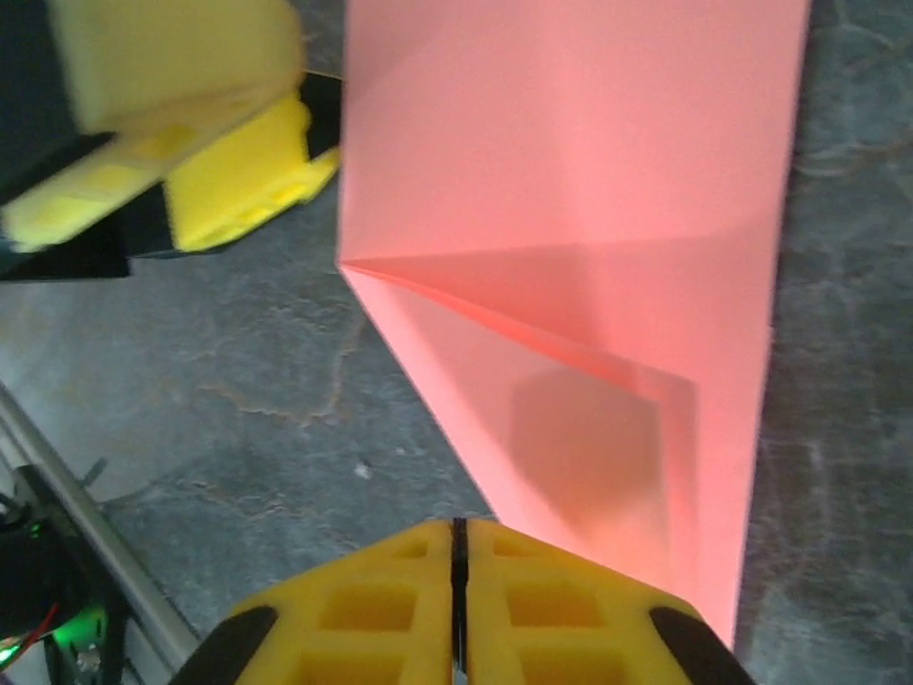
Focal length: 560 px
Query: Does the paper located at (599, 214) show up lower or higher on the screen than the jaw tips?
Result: higher
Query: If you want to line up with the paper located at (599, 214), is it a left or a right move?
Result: right
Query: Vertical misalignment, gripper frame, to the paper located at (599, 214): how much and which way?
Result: up: 4.5 centimetres
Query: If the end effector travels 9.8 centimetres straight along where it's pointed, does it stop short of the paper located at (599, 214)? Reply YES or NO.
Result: NO
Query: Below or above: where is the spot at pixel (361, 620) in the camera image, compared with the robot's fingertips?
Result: below
